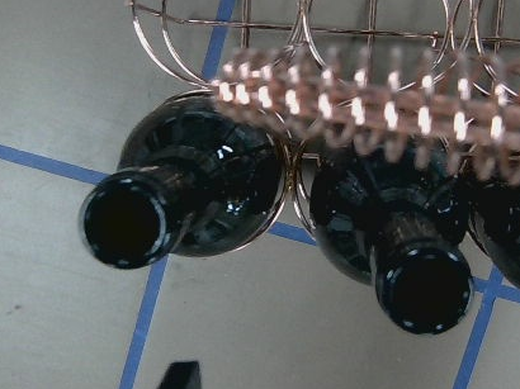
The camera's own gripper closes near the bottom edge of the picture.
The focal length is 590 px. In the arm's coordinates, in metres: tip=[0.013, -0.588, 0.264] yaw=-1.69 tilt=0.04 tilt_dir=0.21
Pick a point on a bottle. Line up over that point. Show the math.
Bottle: pixel (195, 190)
Going straight down, the gripper lands at: (350, 285)
Gap right in the picture ≈ -0.054 m
Gap up in the picture ≈ 0.047 m
Picture right, in the arm's axes = (cos(yaw), sin(yaw)) = (cos(-1.69), sin(-1.69)) = (-0.119, -0.993)
Picture up, in the arm's axes = (-sin(yaw), cos(yaw)) = (0.993, -0.119)
Move = gap right * picture right + gap up * picture up = -0.054 * (-0.119, -0.993) + 0.047 * (0.993, -0.119) = (0.053, 0.048) m
New position = tip + move = (0.013, -0.588) + (0.053, 0.048) = (0.066, -0.540) m
Length of the move = sqrt(0.053^2 + 0.048^2) = 0.072 m
Lined up before moving (within 0.02 m)? 0.072 >= 0.02, so no
